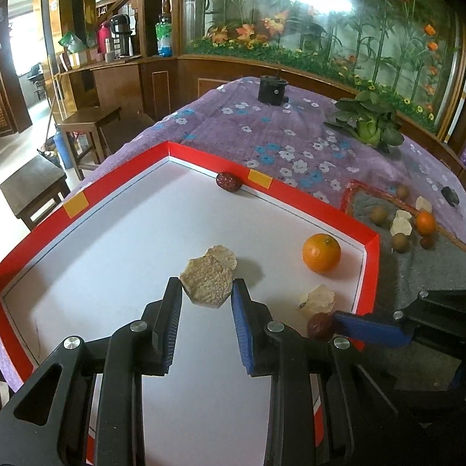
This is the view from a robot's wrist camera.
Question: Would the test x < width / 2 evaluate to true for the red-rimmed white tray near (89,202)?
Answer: Yes

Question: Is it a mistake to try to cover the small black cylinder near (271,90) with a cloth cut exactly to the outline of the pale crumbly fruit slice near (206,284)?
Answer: Yes

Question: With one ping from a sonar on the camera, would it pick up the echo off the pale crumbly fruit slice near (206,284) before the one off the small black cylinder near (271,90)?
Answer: Yes

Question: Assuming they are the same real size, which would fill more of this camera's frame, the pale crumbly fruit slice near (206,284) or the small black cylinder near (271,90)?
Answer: The pale crumbly fruit slice

